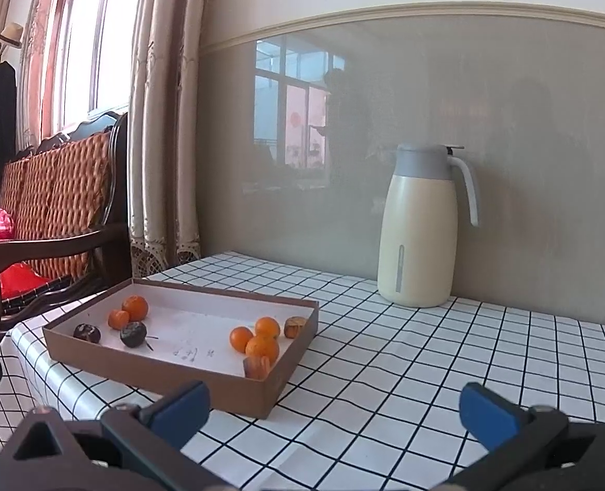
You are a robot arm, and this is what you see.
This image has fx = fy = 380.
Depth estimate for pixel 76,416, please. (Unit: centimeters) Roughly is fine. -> 35
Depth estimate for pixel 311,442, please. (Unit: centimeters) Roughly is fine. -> 31
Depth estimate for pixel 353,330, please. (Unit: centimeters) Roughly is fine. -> 54
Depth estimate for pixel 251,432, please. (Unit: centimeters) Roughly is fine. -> 33
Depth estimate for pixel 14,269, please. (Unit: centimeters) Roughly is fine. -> 105
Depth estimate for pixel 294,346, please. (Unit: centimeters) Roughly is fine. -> 43
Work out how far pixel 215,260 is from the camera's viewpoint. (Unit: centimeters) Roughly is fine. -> 90
